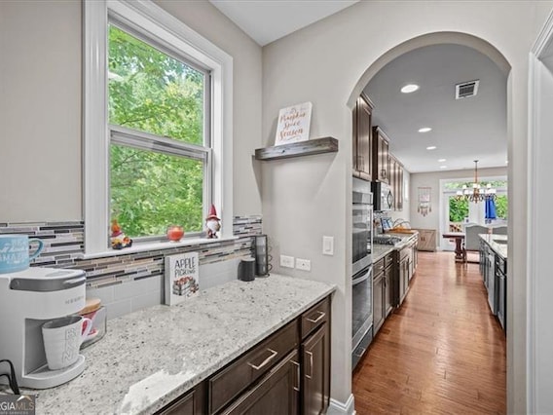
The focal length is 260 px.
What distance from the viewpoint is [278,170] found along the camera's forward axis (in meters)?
2.05

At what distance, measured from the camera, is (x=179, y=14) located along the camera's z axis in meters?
1.57

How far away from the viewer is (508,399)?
1.23 metres

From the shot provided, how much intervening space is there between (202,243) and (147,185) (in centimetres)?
47

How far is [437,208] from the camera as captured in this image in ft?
29.1

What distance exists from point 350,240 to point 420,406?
52.6 inches

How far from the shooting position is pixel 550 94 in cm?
105

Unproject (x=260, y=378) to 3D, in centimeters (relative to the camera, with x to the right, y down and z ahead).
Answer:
(-7, 76, 115)

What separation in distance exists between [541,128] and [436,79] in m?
1.86

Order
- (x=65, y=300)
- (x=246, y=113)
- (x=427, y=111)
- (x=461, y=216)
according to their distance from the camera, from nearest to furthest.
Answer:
(x=65, y=300) → (x=246, y=113) → (x=427, y=111) → (x=461, y=216)

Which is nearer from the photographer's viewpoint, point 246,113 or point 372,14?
point 372,14

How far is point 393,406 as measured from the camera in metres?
1.85

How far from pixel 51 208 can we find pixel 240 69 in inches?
60.6

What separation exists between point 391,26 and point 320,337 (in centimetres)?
198

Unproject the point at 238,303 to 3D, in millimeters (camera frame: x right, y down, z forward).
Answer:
(-213, 538, 1450)

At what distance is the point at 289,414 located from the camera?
1.33m

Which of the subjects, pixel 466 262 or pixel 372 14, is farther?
pixel 466 262

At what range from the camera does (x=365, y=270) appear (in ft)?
7.72

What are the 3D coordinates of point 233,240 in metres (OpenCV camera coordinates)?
(-0.31, 0.24, 1.88)

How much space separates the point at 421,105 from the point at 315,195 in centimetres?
242

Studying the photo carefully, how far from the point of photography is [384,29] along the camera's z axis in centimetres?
158

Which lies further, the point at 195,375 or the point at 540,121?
the point at 540,121

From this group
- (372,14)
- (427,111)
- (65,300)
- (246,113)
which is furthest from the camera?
(427,111)
